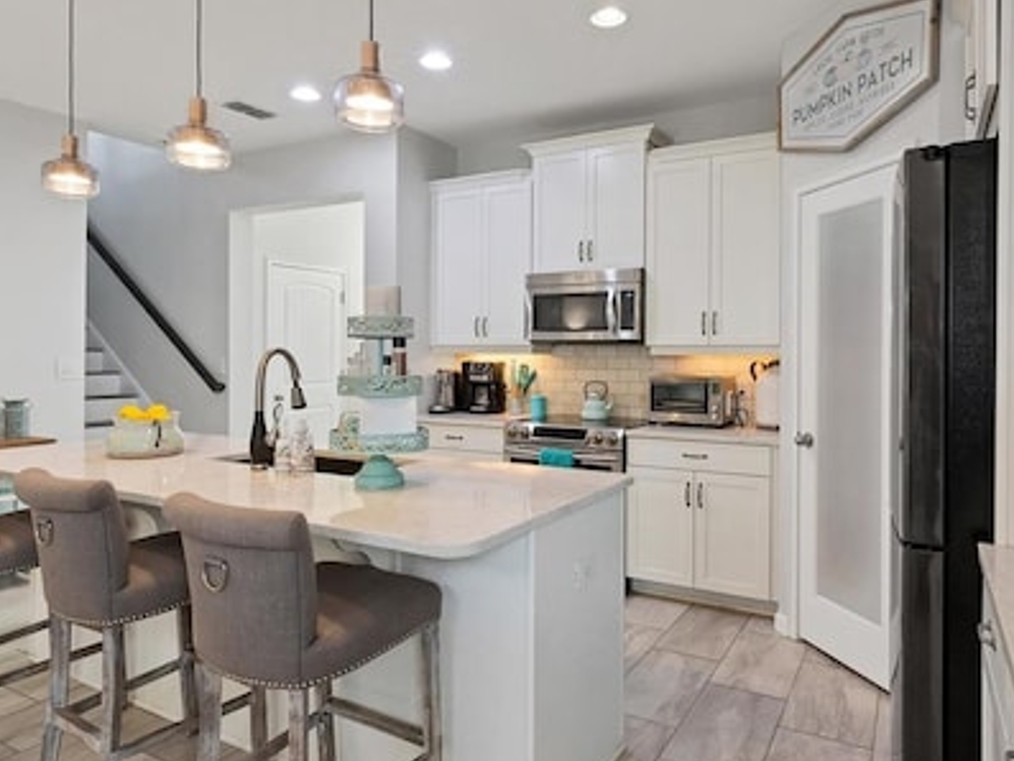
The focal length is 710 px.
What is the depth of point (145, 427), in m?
2.719
